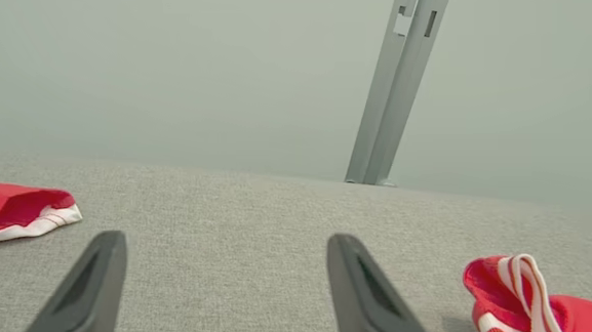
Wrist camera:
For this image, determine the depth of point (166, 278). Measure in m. ~0.289 metres
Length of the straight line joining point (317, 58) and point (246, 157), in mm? ~176 millimetres
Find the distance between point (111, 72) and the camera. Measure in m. ~0.692 metres
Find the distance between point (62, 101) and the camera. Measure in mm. ~694 millimetres
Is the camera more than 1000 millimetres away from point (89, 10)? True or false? false
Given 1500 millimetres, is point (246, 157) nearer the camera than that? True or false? true
